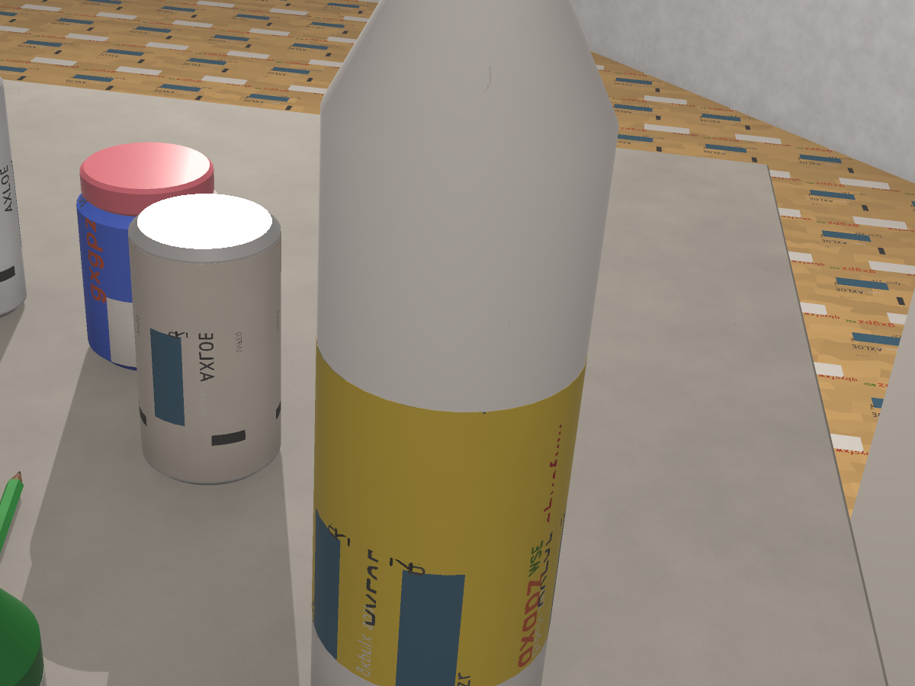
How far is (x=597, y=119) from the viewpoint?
14.03 inches

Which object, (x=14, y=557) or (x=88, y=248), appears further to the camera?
(x=88, y=248)

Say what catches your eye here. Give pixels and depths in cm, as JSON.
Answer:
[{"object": "can", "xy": [207, 336], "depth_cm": 54.9}]

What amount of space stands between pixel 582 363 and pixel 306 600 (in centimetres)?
19.2

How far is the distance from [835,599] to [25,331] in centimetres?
44.5

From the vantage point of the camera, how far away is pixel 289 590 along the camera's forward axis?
0.533 m

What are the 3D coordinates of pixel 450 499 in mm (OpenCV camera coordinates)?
(-2, 48, 392)

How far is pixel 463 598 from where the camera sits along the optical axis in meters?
0.412

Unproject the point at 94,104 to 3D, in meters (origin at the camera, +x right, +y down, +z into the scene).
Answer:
(-0.291, -0.191, 1.019)

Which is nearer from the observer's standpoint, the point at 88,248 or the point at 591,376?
the point at 88,248

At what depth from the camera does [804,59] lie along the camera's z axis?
3.753 m

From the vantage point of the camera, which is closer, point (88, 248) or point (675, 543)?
point (675, 543)

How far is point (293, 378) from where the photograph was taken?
68.0cm

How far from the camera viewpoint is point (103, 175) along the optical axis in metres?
0.633

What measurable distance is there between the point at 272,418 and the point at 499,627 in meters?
0.206

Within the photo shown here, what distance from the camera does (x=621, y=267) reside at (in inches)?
32.51

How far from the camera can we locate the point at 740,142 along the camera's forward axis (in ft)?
12.318
